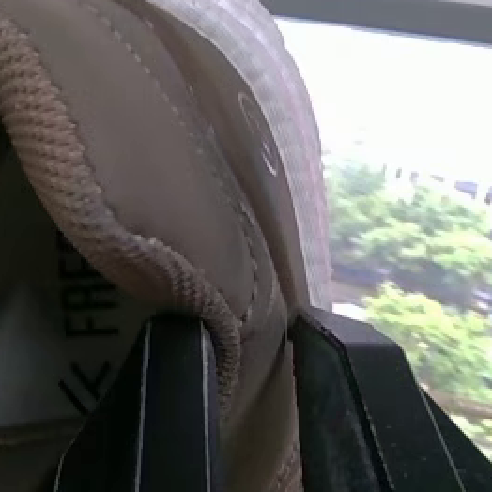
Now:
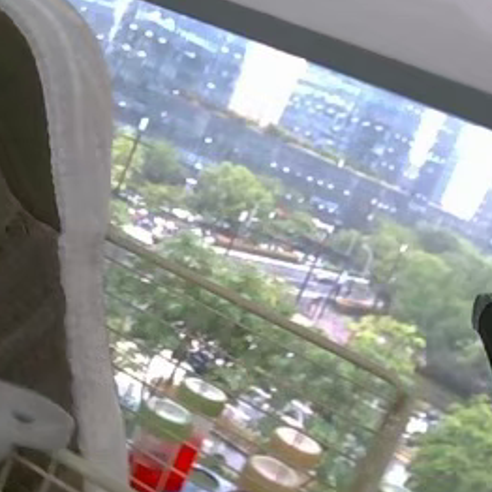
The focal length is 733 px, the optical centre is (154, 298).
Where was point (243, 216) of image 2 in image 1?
hidden
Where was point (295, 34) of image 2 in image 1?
out of view
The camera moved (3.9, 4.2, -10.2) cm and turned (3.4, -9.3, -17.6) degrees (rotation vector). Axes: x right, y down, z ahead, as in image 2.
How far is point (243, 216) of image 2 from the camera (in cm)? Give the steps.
In image 1: hidden, so can't triangulate
Depth by eye ~ 89.4 cm
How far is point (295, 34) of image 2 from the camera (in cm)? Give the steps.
In image 1: out of view, so can't triangulate
Depth by eye ~ 81.1 cm
